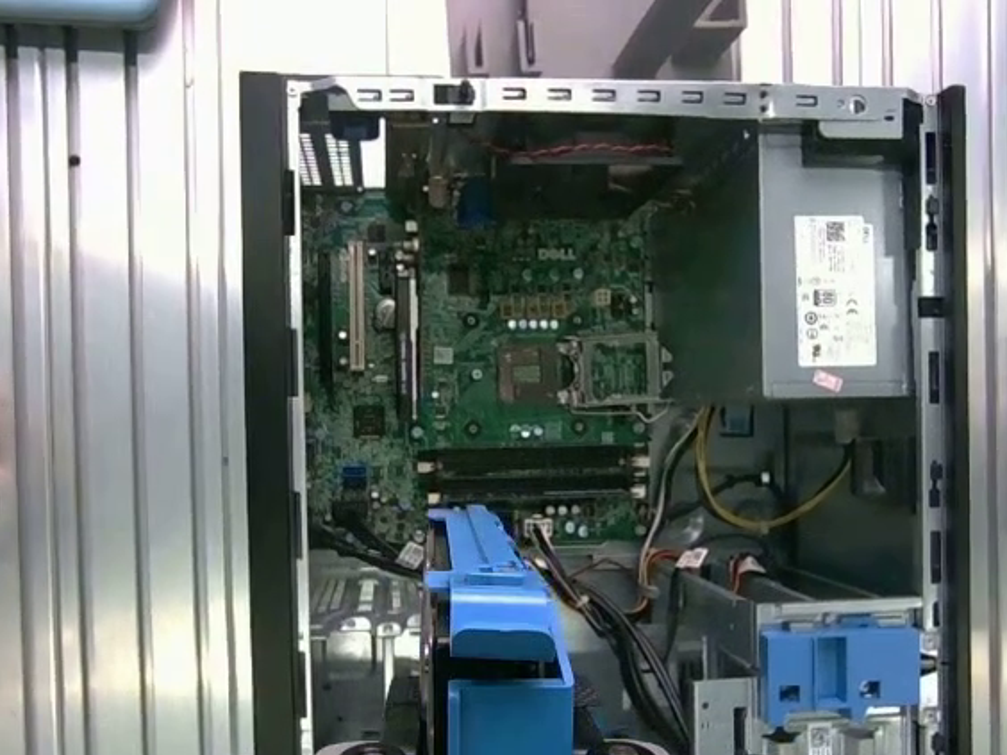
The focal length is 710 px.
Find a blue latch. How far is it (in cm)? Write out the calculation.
Pixel: (507, 723)
Opposite edges: (451, 679), (571, 669)
Size in pixels = √((571 − 451)² + (679 − 669)²) = 120 px
Actual size ≈ 2.0 cm
Distance from the camera = focal length × actual size ÷ size in pixels = 710 × 2.0 ÷ 120 = 11.8 cm
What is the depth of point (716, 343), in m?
0.410
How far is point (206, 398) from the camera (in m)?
0.498
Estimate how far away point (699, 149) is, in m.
0.382
